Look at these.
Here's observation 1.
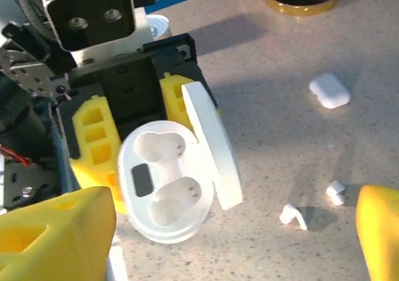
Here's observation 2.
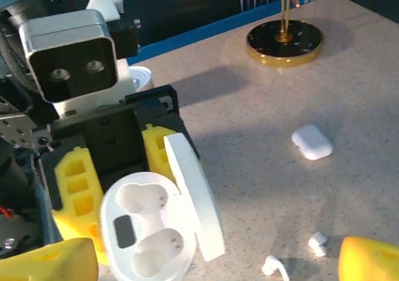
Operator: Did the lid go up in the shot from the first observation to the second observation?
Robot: no
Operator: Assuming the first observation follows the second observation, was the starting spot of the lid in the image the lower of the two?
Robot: yes
